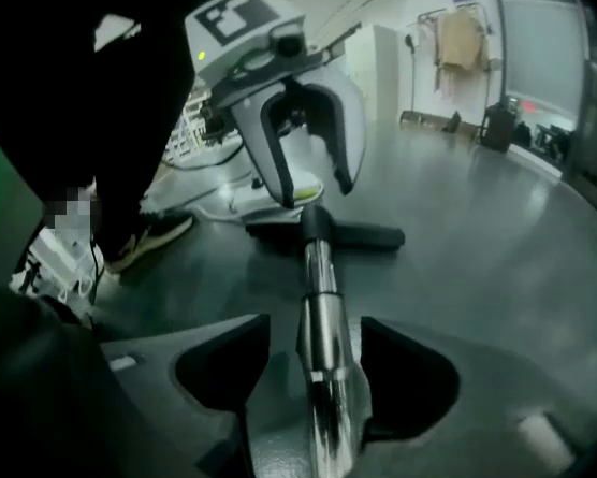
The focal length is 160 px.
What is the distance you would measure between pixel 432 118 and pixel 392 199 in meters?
2.387

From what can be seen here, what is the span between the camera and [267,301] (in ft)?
0.747

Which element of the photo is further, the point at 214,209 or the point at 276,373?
the point at 214,209

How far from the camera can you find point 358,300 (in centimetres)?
20.4

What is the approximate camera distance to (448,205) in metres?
0.295

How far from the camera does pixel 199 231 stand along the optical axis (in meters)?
0.392

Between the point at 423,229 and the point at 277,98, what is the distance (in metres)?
0.320

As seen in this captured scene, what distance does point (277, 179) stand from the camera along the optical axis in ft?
0.378

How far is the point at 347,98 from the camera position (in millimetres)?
99

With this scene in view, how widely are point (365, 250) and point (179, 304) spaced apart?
0.336 metres

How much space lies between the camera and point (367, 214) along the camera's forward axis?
0.324 m

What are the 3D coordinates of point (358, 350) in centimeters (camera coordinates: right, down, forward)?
(6.7, 13.1, 16.1)

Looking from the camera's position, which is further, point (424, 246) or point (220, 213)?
point (220, 213)

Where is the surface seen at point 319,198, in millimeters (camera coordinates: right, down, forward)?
(52, -103, 397)

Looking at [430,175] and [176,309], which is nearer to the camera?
[176,309]

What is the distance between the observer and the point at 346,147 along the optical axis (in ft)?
0.346

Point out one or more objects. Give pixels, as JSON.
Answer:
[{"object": "floor nozzle", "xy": [366, 239]}]

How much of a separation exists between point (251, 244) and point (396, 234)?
26.7cm
